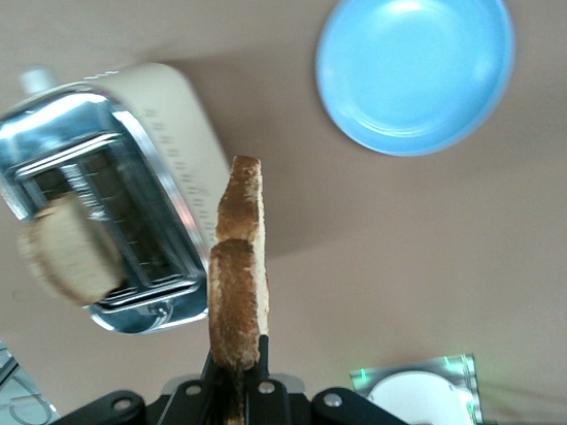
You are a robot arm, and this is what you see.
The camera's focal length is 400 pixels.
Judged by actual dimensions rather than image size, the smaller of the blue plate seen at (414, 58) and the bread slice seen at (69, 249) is the bread slice.
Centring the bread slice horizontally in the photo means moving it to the right.
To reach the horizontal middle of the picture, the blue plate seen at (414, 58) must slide left.
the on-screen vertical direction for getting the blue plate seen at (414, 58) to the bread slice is down
